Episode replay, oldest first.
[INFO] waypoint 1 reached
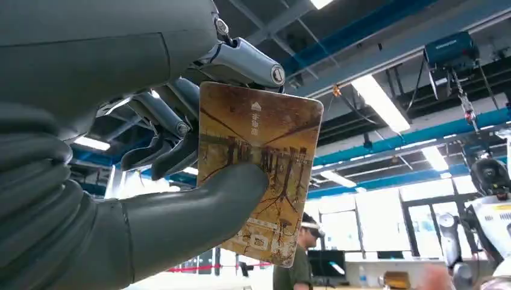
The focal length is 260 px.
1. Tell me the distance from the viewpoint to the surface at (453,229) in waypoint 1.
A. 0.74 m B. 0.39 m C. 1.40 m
C.
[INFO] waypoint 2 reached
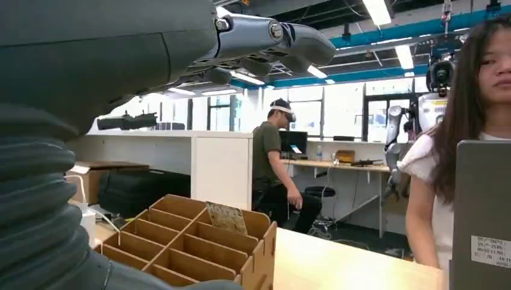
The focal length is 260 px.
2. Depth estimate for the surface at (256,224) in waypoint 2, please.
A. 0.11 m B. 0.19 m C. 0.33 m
C.
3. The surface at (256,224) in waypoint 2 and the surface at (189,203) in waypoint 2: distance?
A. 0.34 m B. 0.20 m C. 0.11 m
C.
